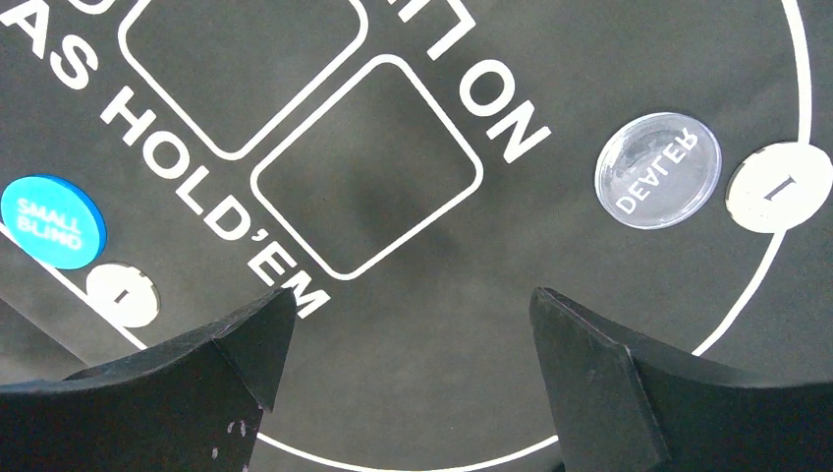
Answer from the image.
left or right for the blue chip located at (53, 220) left
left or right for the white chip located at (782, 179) right
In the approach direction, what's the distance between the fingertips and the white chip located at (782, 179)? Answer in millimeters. 51 mm
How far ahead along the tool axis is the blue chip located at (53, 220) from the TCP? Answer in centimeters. 6.5 cm
